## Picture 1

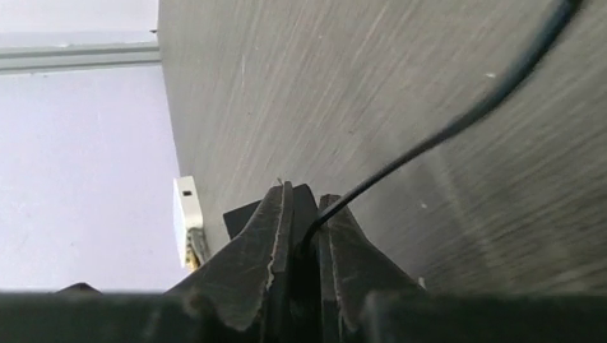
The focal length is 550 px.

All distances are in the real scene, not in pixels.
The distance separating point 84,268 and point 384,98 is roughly 26.8 inches.
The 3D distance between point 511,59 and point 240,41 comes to 10.8 inches.
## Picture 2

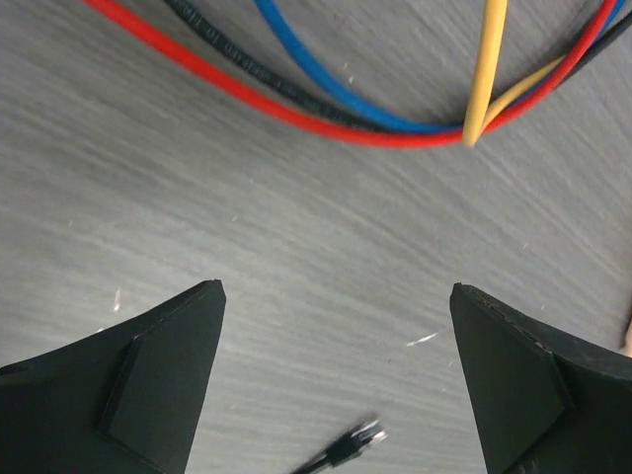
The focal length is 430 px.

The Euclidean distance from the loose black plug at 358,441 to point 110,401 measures 10.0 inches.
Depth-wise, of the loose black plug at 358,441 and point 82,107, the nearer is point 82,107.
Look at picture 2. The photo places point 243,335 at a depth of 9.0 inches.
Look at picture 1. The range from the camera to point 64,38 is 33.5 inches.
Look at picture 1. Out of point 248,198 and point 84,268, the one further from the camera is point 84,268.
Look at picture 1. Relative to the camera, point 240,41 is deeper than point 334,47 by 5.9 inches.
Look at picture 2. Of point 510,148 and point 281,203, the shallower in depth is point 281,203.
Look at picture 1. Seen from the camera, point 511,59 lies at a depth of 5.4 inches.
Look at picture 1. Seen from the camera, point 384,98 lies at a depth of 7.9 inches.
